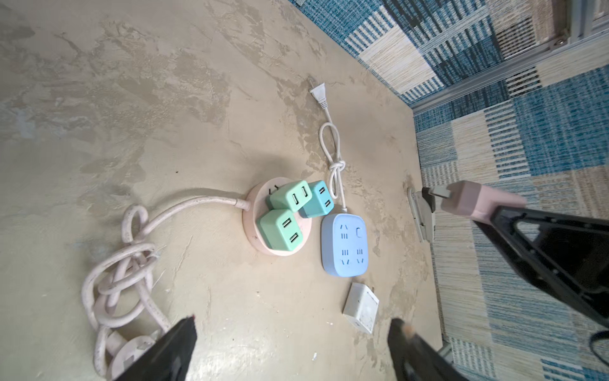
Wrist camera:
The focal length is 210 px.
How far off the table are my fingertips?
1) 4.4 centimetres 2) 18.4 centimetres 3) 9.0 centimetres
2) 18.4 centimetres
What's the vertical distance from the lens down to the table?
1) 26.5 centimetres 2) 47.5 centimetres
1) 26.5 centimetres
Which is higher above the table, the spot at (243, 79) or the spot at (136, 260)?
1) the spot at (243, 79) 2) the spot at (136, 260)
2) the spot at (136, 260)
